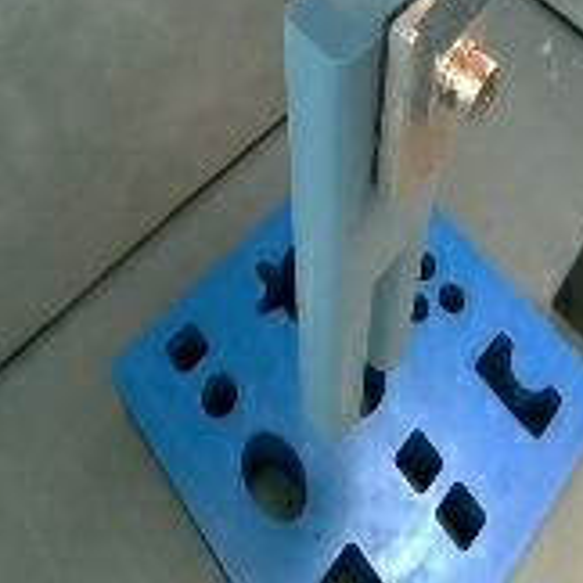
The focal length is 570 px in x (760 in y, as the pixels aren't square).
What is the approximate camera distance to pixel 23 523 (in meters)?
0.374

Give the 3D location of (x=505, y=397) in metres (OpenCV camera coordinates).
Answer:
(0.145, 0.054, 0.375)

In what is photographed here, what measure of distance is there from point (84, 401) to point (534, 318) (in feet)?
1.024

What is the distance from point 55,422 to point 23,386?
3.4cm

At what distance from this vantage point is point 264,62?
1.586ft

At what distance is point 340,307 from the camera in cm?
17.7

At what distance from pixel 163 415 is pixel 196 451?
0.027m

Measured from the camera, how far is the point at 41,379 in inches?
16.27

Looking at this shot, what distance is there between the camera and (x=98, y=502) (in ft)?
1.242

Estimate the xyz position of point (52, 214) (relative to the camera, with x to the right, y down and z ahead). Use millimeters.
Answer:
(-171, -42, 414)

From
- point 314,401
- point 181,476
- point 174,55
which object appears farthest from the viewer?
point 174,55

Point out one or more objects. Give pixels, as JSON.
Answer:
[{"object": "blue block", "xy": [523, 422]}]

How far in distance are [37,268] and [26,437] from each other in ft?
0.290

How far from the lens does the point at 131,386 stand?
14.03 inches

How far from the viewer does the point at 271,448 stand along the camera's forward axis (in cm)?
35.8

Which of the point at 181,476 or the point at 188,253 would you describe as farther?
the point at 188,253

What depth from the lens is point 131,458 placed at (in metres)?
0.389

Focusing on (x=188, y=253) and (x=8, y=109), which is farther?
(x=188, y=253)
